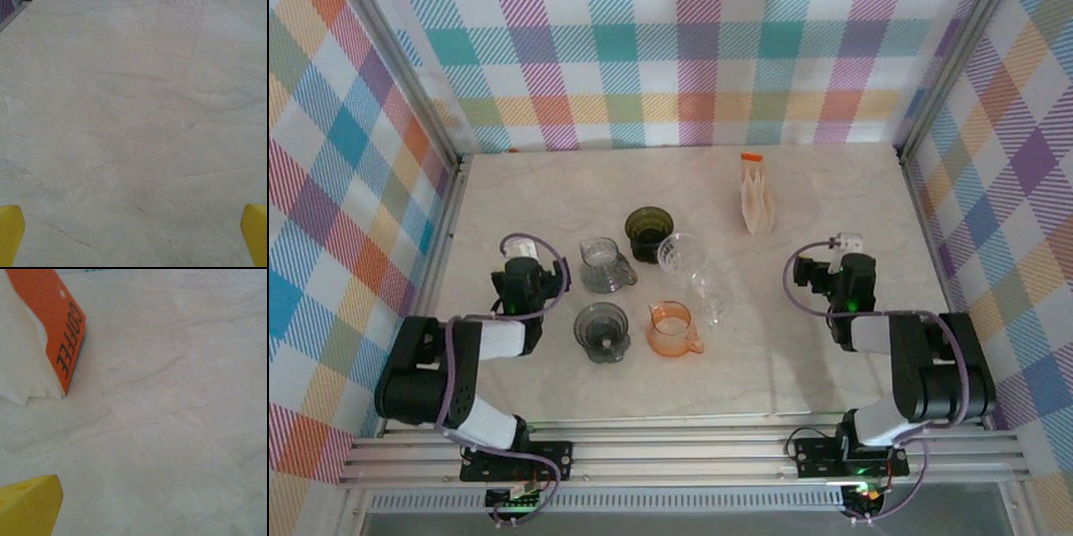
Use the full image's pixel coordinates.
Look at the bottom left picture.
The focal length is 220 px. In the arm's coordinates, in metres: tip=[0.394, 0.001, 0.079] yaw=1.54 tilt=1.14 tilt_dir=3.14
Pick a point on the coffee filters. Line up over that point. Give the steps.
Coffee filters: pixel (15, 352)
Spot straight below the gripper: (174, 518)
Gap right in the picture ≈ -0.126 m
Gap up in the picture ≈ 0.113 m
Picture right, in the arm's axes = (cos(yaw), sin(yaw)) = (cos(1.54), sin(1.54)) = (0.031, 1.000)
Picture up, in the arm's axes = (-sin(yaw), cos(yaw)) = (-1.000, 0.031)
Move = gap right × picture right + gap up × picture up = -0.126 × (0.031, 1.000) + 0.113 × (-1.000, 0.031) = (-0.117, -0.122) m
Target = tip + move = (0.394, 0.001) + (-0.117, -0.122) = (0.277, -0.121) m
Length of the move = √((-0.117)² + (-0.122)²) = 0.169 m
Lined up already (within 0.02 m)? 0.169 ≥ 0.02, so no
